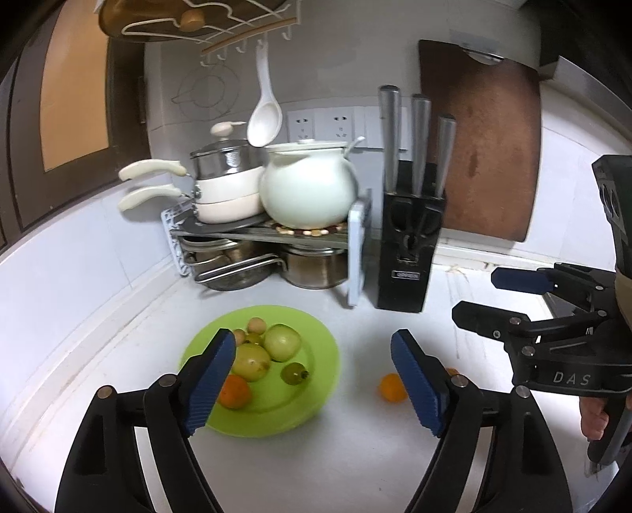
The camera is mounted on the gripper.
Tell me how far into the scene the spot at <427, 88> sits, measured from the camera. I need it in cm.
31.6
Is the spot at <287, 259> less than 30 centimeters out from the lens? Yes or no?
No
At what distance from the camera does the spot at <291, 242> appear, in cm?
35.9
the spot at <332, 192> vs the spot at <415, 389>, which is further away
spot at <332, 192>
I'd like the distance from the camera to the spot at <177, 327>. I need it in cm.
37.7
Along the viewing direction, how far away is the spot at <437, 115>, in cm?
33.6
How long would a straight line from the spot at <427, 88> to the spot at <291, 242> be, in cm?
37.8
